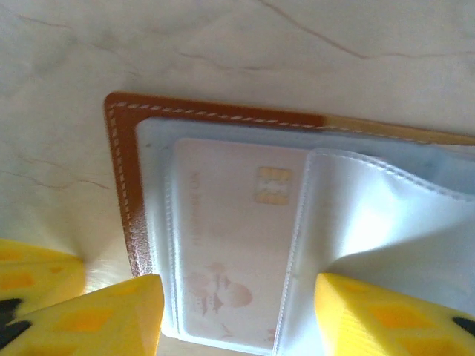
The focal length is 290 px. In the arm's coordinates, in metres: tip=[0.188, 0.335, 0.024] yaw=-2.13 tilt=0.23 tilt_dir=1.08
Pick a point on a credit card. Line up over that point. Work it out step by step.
Credit card: pixel (230, 222)
Spot straight below the gripper: (244, 267)
Gap right in the image ≈ -0.004 m
Gap up in the image ≈ 0.018 m
Image right, in the arm's axes = (cos(yaw), sin(yaw)) = (cos(-2.13), sin(-2.13)) = (-0.531, -0.848)
Image up, in the arm's axes = (-sin(yaw), cos(yaw)) = (0.848, -0.531)
Move = gap right × image right + gap up × image up = -0.004 × (-0.531, -0.848) + 0.018 × (0.848, -0.531) = (0.017, -0.006) m
New position = tip + move = (0.188, 0.335) + (0.017, -0.006) = (0.205, 0.329) m
Distance to move = √(0.017² + (-0.006)²) = 0.018 m
Already lined up (within 0.02 m)? 0.018 < 0.02, so yes
